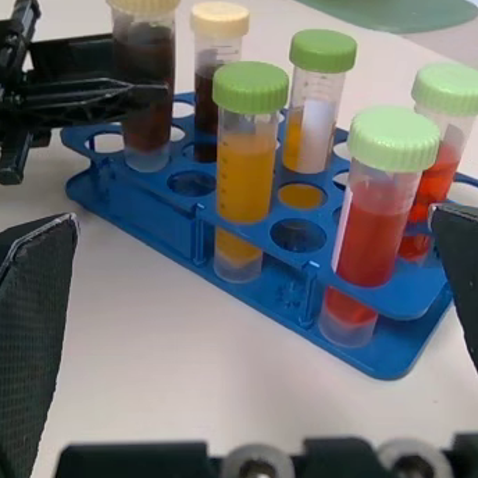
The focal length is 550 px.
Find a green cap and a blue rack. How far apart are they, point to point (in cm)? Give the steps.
Green cap: pixel (325, 52), depth ≈ 28.7 cm
Blue rack: pixel (166, 207), depth ≈ 32.5 cm
Difference across the image ≈ 11.8 cm
Depth difference = 32.5 - 28.7 = 3.8 cm
Distance = √(difference across the image² + depth difference²) = √(11.8² + 3.8²) = 12.4 cm
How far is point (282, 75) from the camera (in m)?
0.257
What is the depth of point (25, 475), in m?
0.073
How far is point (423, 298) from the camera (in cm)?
24.9
